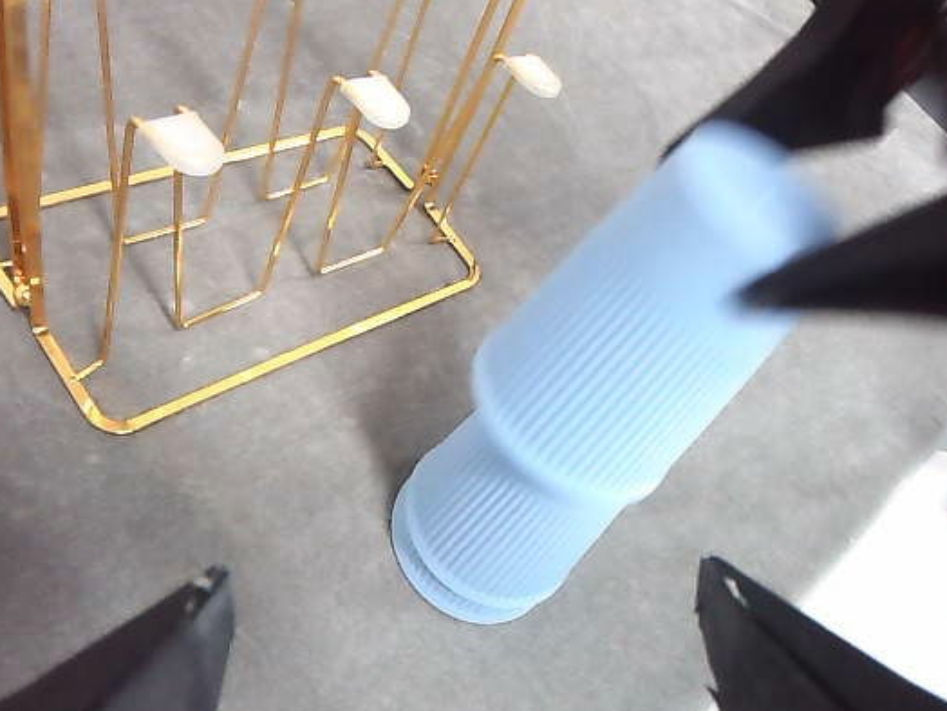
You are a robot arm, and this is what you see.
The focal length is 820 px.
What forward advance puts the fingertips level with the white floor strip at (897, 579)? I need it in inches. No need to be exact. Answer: 12in
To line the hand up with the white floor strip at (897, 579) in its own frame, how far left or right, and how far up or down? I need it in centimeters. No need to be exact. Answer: right: 25cm; down: 20cm
